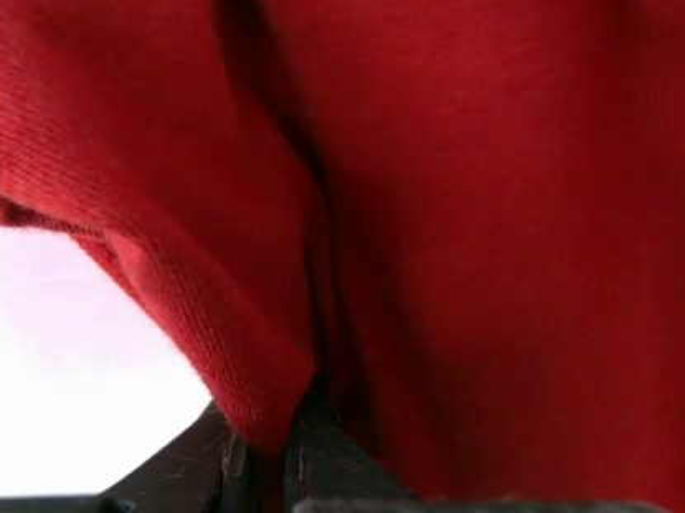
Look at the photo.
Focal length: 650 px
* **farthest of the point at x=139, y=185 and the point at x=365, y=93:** The point at x=365, y=93
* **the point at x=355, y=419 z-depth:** 14.6 cm
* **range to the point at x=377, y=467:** 8.7 cm
